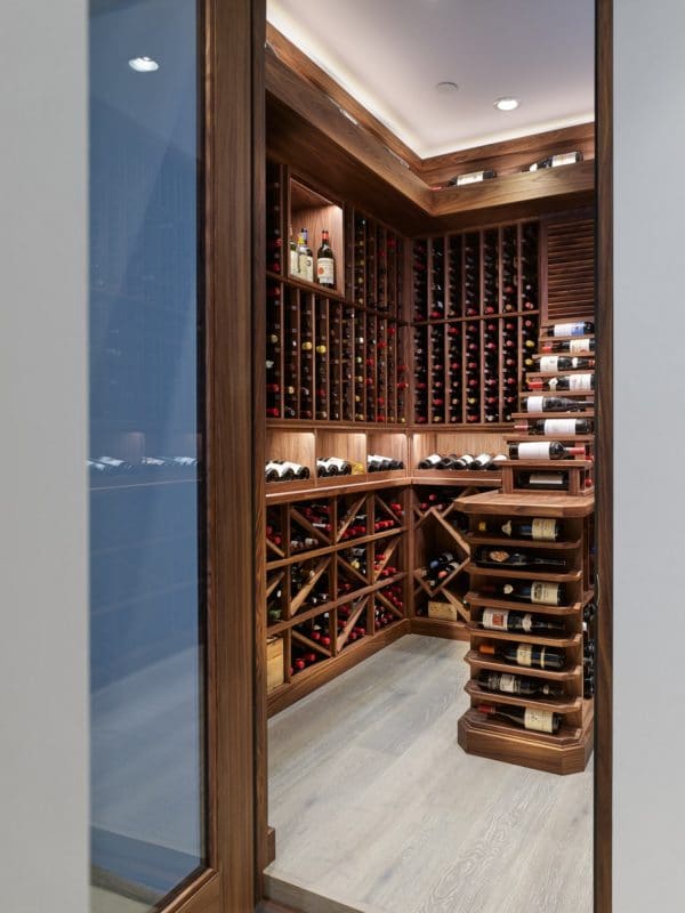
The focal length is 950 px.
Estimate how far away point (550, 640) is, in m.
2.96
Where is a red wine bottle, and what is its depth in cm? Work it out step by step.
Position in the image: (518, 685)
Opposite edges: (477, 678), (563, 692)
Size in the image = sqrt((563 - 477)**2 + (692 - 678)**2) = 87 px
Actual size ~ 27.6 cm
Depth = focal length * actual size / size in the image = 950 * 27.6 / 87 = 301.4 cm
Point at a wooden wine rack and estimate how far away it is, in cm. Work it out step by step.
Position in the image: (570, 613)
Opposite edges: (525, 764), (546, 325)
Size in the image = sqrt((546 - 525)**2 + (764 - 325)**2) = 440 px
Actual size ~ 139.2 cm
Depth = focal length * actual size / size in the image = 950 * 139.2 / 440 = 300.5 cm
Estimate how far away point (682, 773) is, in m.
1.95
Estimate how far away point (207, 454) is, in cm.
212.8
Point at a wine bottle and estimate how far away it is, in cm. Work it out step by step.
Position in the image: (515, 558)
Opposite edges: (474, 555), (565, 564)
Size in the image = sqrt((565 - 474)**2 + (564 - 555)**2) = 91 px
Actual size ~ 29.8 cm
Depth = focal length * actual size / size in the image = 950 * 29.8 / 91 = 311.1 cm
